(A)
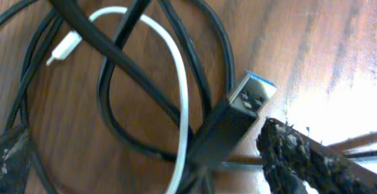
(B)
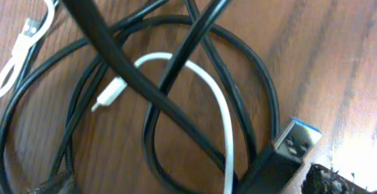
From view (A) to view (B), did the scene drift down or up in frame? Down.
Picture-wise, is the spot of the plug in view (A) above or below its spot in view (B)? Above.
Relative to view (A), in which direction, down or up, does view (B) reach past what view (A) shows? Up.
